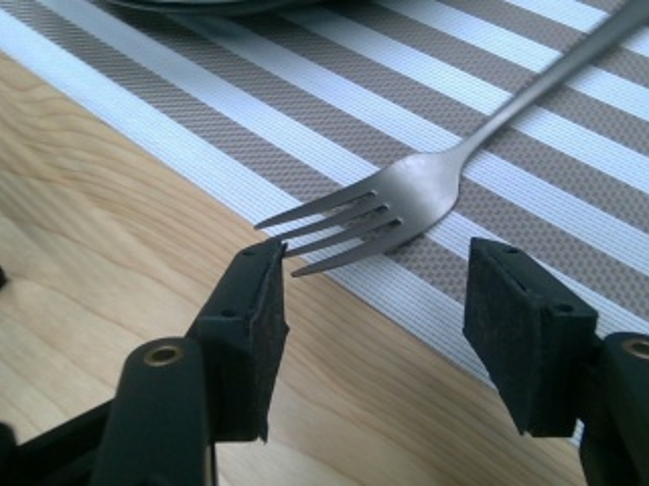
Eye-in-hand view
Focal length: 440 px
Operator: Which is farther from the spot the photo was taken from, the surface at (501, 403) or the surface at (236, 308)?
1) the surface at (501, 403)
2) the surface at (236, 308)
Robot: 1
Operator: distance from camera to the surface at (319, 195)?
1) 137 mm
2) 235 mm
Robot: 1
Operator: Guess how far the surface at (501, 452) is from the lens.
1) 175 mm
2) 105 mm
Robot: 2
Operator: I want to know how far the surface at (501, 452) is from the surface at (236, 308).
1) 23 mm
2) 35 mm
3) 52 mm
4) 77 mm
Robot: 4
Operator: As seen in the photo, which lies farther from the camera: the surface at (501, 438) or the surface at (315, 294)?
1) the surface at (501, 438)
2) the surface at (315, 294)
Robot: 2
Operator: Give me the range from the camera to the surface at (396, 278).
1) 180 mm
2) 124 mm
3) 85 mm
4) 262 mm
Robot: 2
